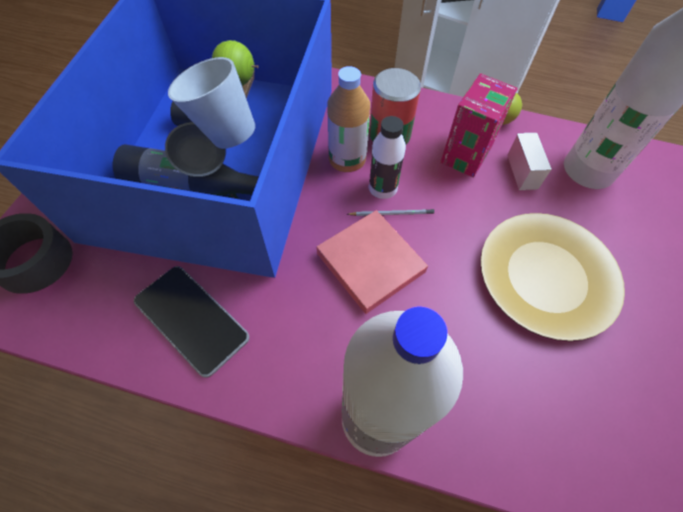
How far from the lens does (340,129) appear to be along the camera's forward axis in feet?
2.033

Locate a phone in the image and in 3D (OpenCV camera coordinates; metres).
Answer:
[192,321], at (-0.195, 0.086, 0.562)

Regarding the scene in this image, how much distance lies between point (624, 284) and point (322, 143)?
514mm

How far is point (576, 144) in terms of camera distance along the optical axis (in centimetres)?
67.5

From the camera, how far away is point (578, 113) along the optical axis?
1.783 meters

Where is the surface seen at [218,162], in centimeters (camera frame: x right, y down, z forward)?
(-17.6, -13.3, 61.4)

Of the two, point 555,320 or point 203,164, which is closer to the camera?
point 555,320

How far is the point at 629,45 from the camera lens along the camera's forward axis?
2.022 meters

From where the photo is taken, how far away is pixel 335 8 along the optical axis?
2132 millimetres

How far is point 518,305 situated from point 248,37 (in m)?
0.616

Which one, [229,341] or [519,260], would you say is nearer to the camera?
[229,341]

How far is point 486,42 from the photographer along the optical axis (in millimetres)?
1545

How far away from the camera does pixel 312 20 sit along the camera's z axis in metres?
0.677

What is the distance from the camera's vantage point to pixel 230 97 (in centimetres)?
52.8

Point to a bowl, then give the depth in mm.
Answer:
(193, 151), 617 mm

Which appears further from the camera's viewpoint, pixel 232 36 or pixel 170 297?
pixel 232 36

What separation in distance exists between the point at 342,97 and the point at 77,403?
1.142 metres

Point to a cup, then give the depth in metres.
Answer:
(216, 106), 0.524 metres

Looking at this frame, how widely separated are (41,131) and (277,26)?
1.259 feet

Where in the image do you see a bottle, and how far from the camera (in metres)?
(398, 379), 0.263 metres

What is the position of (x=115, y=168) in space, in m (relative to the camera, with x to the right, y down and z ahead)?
(-0.331, -0.128, 0.633)
